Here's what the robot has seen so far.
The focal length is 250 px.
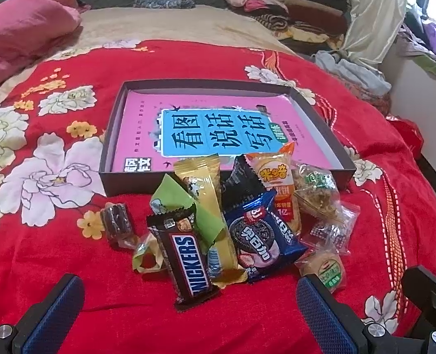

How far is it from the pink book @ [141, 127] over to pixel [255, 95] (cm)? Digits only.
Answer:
21.4
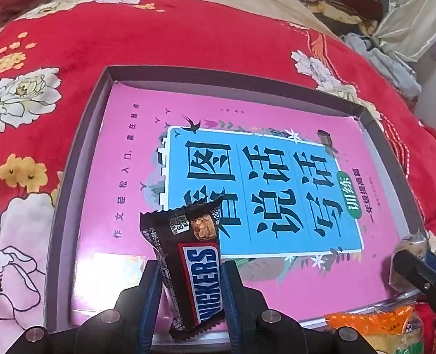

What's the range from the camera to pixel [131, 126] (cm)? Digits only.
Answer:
20.4
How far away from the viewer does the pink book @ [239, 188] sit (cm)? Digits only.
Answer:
19.4
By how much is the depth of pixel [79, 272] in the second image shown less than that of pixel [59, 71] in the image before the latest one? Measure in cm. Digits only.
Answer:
32.1
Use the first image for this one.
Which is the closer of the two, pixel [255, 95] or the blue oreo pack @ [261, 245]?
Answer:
blue oreo pack @ [261, 245]
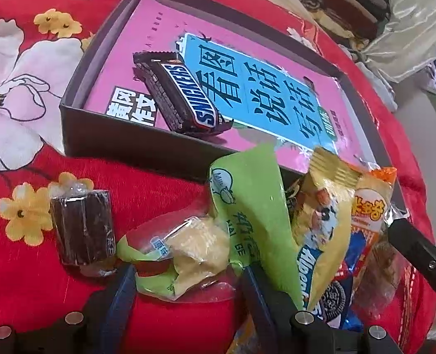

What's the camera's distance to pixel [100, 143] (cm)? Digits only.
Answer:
11.1
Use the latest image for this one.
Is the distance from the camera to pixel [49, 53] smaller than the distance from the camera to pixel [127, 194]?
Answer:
no
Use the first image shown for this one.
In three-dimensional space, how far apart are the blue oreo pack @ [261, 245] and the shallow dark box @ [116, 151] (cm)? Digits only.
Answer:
20.1
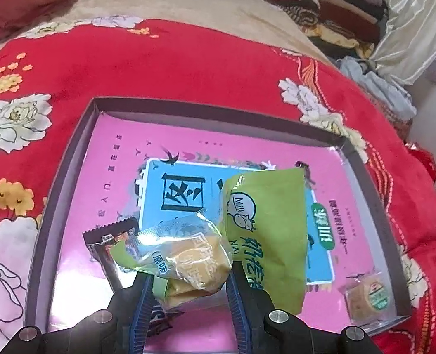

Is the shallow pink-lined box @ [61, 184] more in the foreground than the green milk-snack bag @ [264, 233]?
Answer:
no
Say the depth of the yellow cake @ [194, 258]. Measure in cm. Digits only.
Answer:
10.4
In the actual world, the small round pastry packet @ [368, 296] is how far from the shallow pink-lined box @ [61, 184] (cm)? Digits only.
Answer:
25.7
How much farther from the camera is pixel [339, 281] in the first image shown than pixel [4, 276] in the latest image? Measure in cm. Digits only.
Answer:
7.4
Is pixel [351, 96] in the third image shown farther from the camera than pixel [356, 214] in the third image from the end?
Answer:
yes
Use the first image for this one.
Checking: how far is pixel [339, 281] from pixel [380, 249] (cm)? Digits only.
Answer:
9.1
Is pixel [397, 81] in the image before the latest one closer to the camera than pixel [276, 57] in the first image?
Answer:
no
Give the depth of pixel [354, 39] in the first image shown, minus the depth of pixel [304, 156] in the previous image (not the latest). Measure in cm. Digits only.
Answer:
122.6
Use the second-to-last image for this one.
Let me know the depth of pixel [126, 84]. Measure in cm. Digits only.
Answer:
15.6
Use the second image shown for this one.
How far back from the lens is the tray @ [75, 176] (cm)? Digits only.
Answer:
14.9
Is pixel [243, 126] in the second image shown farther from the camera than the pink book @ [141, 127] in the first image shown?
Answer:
no
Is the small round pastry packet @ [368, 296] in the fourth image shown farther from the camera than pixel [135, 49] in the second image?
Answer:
no
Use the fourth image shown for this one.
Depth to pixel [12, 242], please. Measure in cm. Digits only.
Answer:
14.1
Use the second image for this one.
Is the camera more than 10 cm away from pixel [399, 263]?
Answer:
yes
